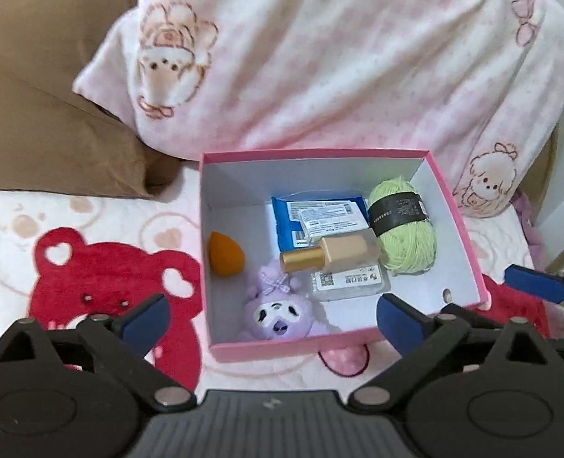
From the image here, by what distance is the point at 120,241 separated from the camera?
0.394m

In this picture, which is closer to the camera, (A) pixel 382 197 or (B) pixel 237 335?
(B) pixel 237 335

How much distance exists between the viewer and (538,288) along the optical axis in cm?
18.6

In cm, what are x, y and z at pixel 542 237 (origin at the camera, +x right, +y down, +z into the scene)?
(84.0, 3.3, 85.7)

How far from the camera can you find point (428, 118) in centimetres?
40.0

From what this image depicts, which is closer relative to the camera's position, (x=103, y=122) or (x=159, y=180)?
(x=103, y=122)

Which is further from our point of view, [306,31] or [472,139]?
[472,139]

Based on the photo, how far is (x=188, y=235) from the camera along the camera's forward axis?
415mm

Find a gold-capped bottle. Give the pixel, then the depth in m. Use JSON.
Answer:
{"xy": [333, 251], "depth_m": 0.358}

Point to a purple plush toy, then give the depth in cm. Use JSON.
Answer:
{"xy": [277, 312], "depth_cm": 34.4}

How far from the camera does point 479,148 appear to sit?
16.34 inches

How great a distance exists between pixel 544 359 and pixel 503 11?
1.405 ft

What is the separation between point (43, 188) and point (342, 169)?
415mm

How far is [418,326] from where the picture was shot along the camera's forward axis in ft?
0.335

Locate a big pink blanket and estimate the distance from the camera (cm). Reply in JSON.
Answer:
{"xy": [335, 51], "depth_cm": 34.7}

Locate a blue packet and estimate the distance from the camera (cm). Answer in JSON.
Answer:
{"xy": [287, 227], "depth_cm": 41.6}

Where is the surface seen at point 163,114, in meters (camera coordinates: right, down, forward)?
(-0.139, -0.135, 0.367)

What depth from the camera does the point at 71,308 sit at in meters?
0.340

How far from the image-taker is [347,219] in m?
0.411

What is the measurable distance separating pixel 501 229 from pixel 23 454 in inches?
24.14

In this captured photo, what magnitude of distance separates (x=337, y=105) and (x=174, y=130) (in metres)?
0.197

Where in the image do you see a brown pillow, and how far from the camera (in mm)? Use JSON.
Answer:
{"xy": [16, 97], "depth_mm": 333}

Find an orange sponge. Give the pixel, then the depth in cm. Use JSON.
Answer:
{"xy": [224, 253], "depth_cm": 37.7}
